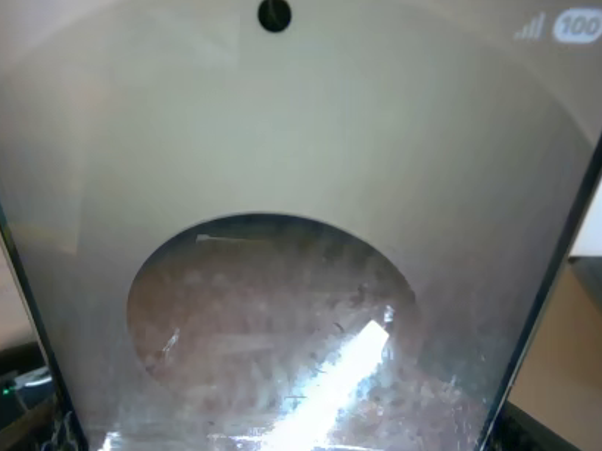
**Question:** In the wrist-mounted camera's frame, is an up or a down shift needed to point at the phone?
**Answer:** up

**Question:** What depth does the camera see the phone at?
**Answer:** 6.3 centimetres

